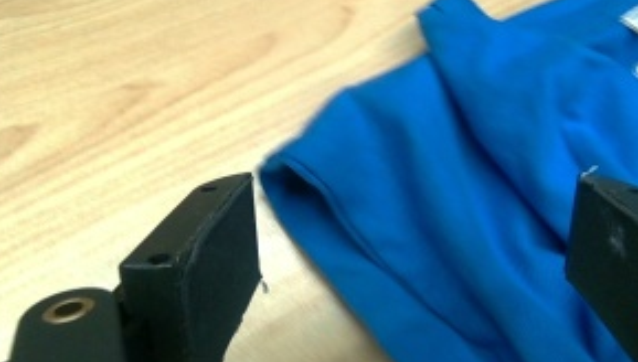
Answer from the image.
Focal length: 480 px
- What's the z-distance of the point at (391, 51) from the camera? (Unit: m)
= 0.177
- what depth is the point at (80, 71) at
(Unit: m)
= 0.166
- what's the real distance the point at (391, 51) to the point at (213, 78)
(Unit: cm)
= 6.5
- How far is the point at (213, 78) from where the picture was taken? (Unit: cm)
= 16.8
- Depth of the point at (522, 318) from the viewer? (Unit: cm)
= 11.4
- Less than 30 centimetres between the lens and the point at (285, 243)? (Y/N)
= Y
